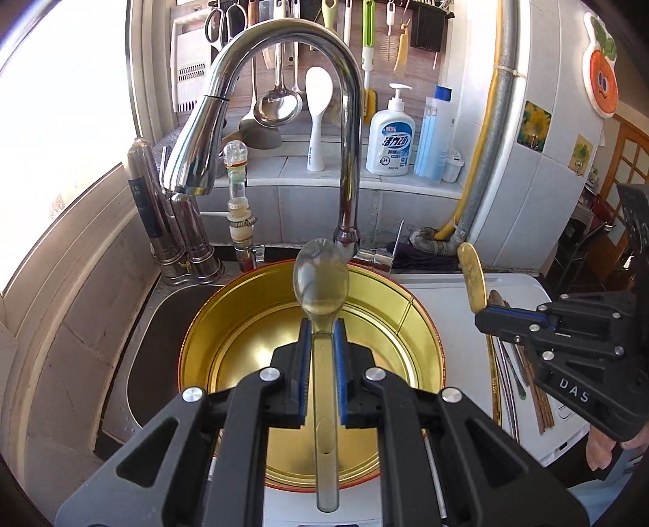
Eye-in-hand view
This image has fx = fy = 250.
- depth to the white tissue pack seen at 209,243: White tissue pack not found.
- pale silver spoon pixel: 321,280
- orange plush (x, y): Not found.
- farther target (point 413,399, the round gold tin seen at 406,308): The round gold tin seen at 406,308.
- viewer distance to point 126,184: 0.378 metres.
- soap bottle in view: True.
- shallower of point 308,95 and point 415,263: Point 308,95.
